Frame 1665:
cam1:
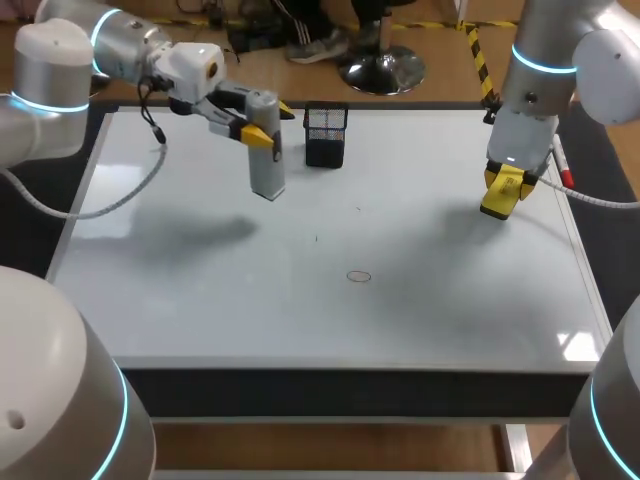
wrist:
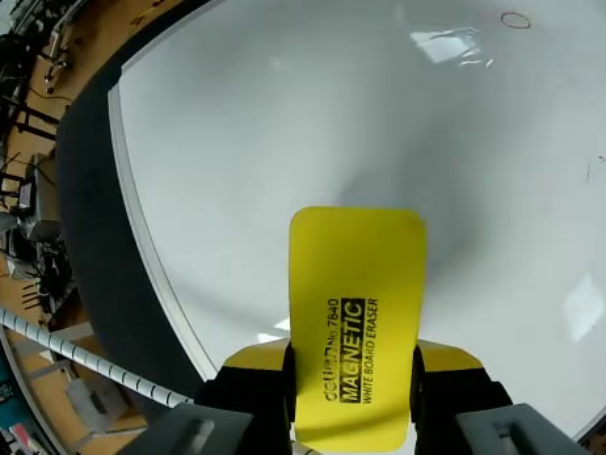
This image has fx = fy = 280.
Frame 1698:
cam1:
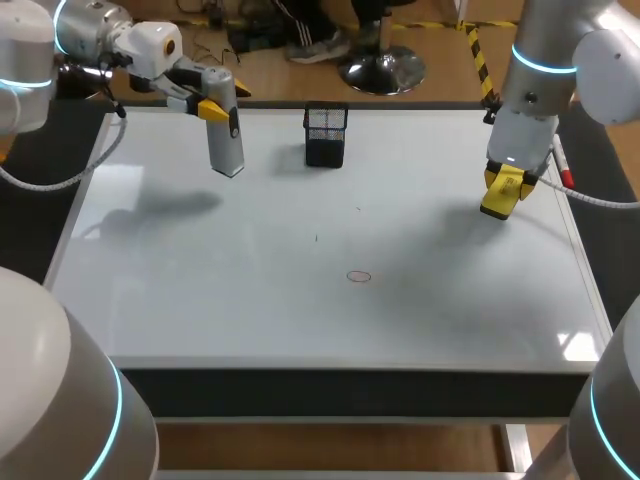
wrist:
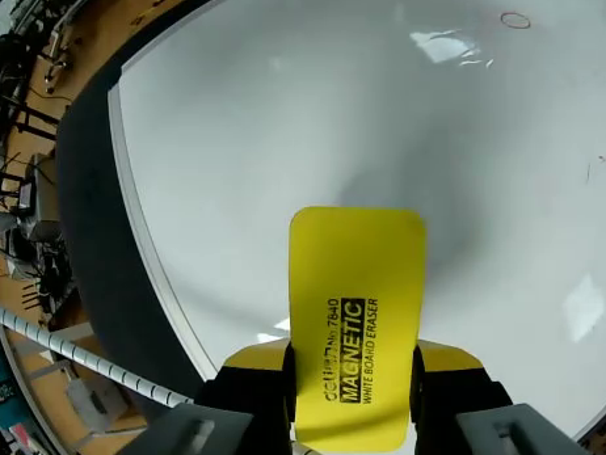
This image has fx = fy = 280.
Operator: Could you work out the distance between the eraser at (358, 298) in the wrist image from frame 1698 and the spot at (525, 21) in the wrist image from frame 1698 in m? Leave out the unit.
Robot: 0.290
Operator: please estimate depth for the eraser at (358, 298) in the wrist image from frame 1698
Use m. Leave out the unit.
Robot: 0.087
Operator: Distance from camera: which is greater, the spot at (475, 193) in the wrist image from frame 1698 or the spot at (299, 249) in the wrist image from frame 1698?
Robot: spot at (475, 193) in the wrist image from frame 1698
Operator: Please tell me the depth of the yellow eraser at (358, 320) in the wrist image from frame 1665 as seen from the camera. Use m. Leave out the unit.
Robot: 0.087
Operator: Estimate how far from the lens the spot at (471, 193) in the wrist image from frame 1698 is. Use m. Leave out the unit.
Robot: 0.151
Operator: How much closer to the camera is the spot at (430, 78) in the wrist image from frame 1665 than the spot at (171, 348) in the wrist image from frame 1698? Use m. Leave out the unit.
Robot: 0.030
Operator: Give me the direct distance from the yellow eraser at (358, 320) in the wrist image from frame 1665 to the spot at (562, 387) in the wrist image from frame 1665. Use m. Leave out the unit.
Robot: 0.224
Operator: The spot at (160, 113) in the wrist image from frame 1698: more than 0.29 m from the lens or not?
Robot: no
